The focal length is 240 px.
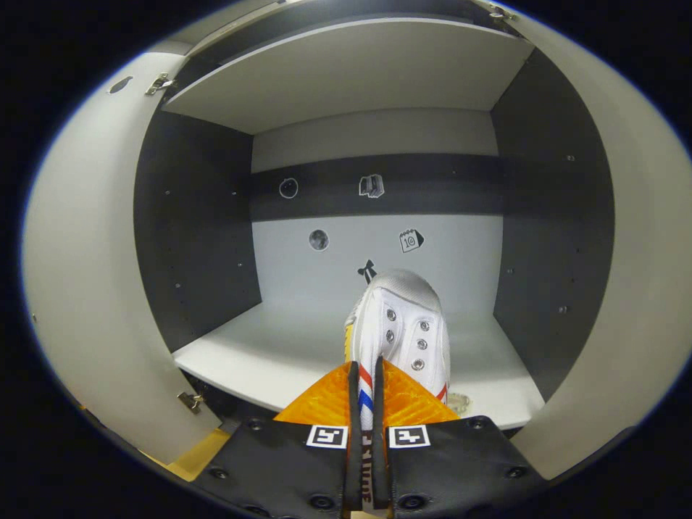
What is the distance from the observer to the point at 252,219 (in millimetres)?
463

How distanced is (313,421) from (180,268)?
34.1 cm

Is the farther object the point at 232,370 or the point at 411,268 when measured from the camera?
the point at 411,268

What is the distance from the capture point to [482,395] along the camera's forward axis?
0.583ft

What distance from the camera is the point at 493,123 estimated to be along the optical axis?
0.909 feet

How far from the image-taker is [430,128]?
32.4 cm

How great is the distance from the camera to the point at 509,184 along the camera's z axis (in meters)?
0.280

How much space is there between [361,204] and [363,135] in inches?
5.79

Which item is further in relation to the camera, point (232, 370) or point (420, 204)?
point (420, 204)

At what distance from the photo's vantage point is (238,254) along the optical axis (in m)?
0.434

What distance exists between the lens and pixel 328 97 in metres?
0.297

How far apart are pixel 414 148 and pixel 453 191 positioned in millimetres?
108

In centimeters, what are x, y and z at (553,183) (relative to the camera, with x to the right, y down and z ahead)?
(20.9, -9.1, 15.2)

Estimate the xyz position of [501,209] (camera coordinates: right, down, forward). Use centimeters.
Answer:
(25.9, -9.9, 32.0)

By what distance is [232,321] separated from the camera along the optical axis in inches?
15.94

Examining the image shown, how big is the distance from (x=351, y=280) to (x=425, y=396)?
346 mm

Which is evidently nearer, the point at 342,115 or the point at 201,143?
the point at 201,143
